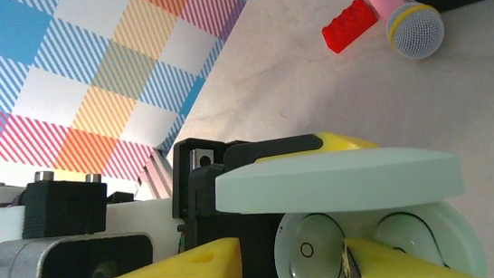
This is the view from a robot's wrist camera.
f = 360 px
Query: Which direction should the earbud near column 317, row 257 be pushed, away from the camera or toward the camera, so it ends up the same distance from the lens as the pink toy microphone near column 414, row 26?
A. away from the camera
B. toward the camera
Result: A.
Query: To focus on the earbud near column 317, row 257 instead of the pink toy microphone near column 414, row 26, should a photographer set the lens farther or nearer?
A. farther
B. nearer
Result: B.
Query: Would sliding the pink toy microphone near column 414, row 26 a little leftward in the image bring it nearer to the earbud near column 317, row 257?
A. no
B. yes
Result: B.
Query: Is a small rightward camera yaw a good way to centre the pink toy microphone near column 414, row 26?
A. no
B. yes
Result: B.
